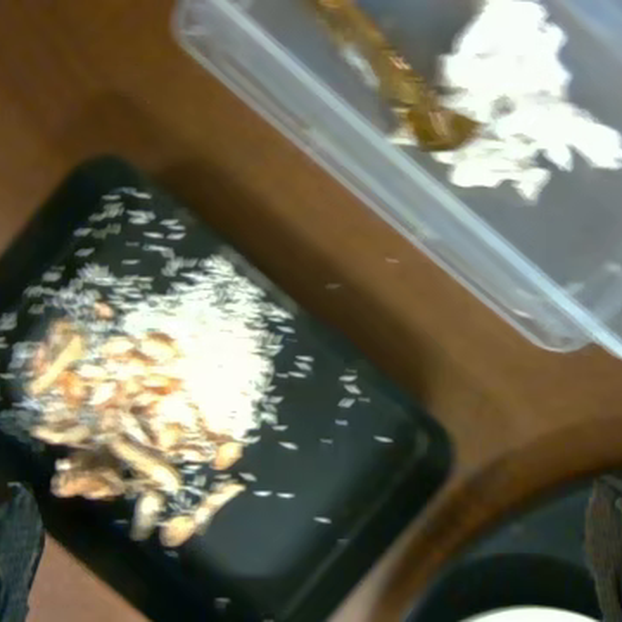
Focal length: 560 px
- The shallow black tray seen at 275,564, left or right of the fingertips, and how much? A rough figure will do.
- It comes to 0.03 m left.
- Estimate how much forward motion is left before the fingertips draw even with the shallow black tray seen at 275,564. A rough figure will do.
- 0.17 m in the pointing direction.
